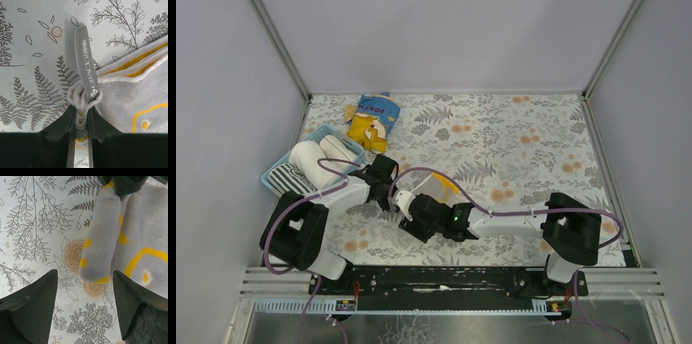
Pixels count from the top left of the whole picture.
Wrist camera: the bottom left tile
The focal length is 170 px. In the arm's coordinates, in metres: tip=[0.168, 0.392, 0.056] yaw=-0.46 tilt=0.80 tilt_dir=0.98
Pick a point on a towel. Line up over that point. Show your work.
Towel: at (102, 236)
Where the gripper would land: (81, 267)
Gap right in the image ≈ 0.021 m
Gap up in the image ≈ 0.033 m
Image right, in the arm's axes = (cos(yaw), sin(yaw)) = (cos(-0.46), sin(-0.46)) = (0.896, -0.444)
Image up, in the arm's axes = (-sin(yaw), cos(yaw)) = (0.444, 0.896)
Move = gap right · image right + gap up · image up = 0.021 · (0.896, -0.444) + 0.033 · (0.444, 0.896) = (0.033, 0.020) m
New position = tip + move = (0.168, 0.392) + (0.033, 0.020) = (0.201, 0.412) m
Distance to move = √(0.033² + 0.020²) = 0.039 m
Lined up to begin with (within 0.02 m)? 0.039 ≥ 0.02, so no
